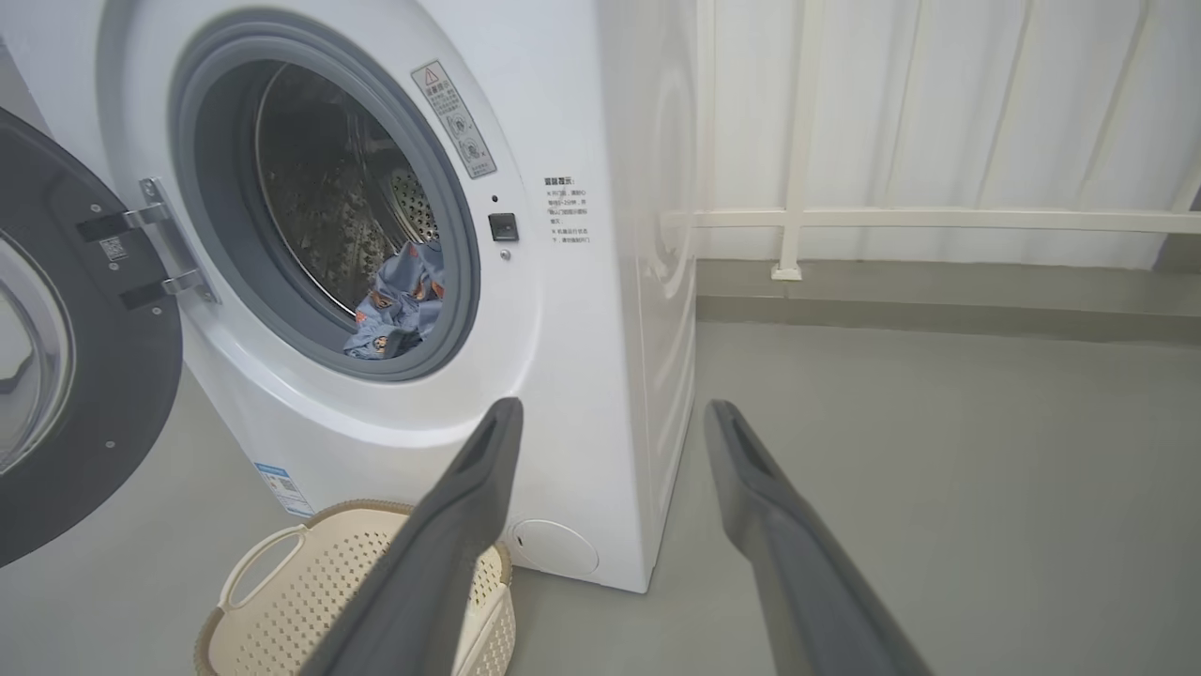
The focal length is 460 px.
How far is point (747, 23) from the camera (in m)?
1.029
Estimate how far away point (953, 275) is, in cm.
116.2
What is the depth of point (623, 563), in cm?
55.7
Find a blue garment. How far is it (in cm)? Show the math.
Position in the image: (398, 311)
Opposite edges: (376, 359), (428, 243)
Size in pixels = √((428 − 376)² + (359 − 243)²) = 127 px
True size ≈ 15.6 cm
Depth = focal length × true size ÷ size in pixels = 460 × 15.6 ÷ 127 = 56.5 cm
